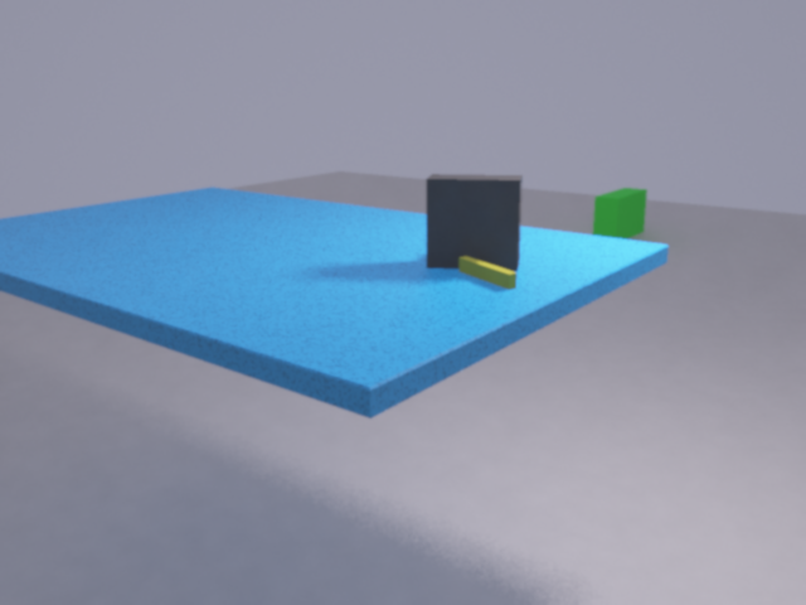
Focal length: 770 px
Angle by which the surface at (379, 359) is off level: 0 deg
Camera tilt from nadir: 73 deg
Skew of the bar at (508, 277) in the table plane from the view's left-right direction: 59 deg
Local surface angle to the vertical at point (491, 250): 0 deg
